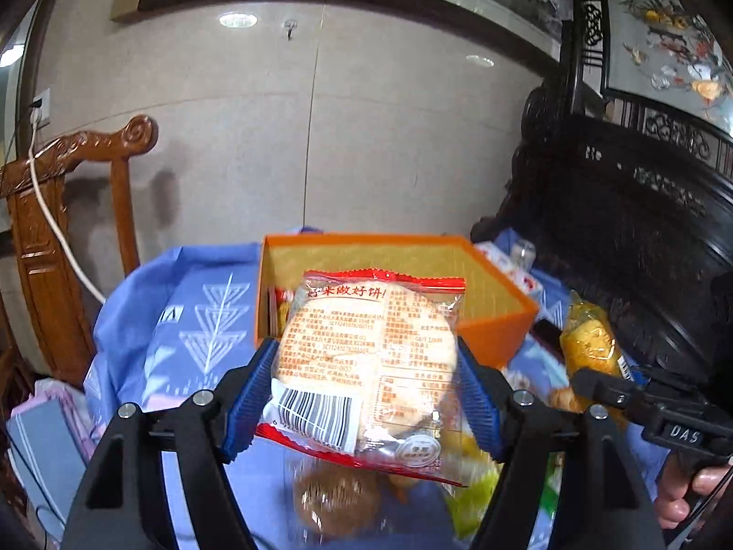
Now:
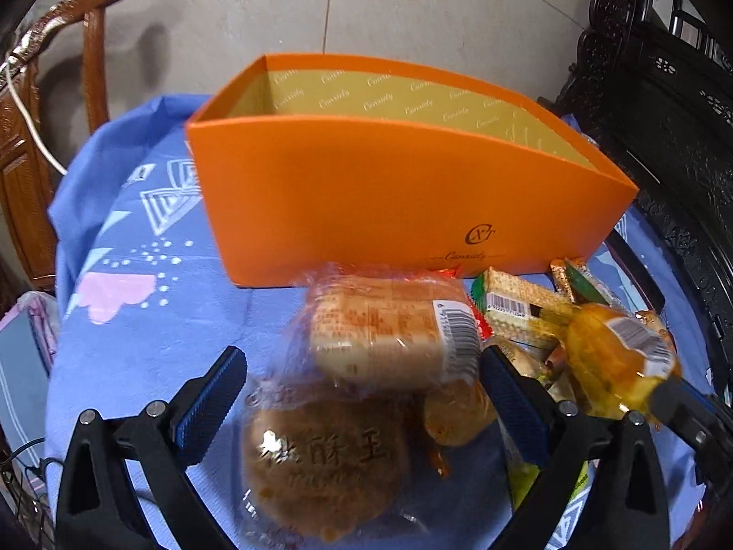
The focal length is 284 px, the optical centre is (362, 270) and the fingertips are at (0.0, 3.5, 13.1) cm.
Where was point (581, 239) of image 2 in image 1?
[503, 350]
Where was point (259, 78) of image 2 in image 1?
[264, 253]
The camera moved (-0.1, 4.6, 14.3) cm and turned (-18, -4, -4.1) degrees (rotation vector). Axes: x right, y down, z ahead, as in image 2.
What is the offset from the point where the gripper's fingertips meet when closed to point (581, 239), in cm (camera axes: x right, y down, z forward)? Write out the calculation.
Same point in image 1: (503, 350)
Lens distortion: too large to triangulate
Estimated depth ≈ 19.5 cm
Right of the camera ≈ 19.4 cm
Down from the camera ≈ -2.7 cm
Offset = (right, down, depth) - fingertips = (19.4, -2.7, 19.5) - (0.0, 3.5, 13.1) = (19.4, -6.2, 6.4) cm
Would the fingertips close on that exact spot? no
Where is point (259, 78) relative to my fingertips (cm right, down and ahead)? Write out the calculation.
Same point in image 1: (264, 253)
Lens distortion: too large to triangulate
Estimated depth ≈ 20.7 cm
Right of the camera ≈ -9.6 cm
Down from the camera ≈ -17.8 cm
Offset = (right, down, depth) - fingertips = (-9.6, -17.8, 20.7) - (0.0, 3.5, 13.1) = (-9.6, -21.3, 7.6) cm
Would the fingertips close on that exact spot? no
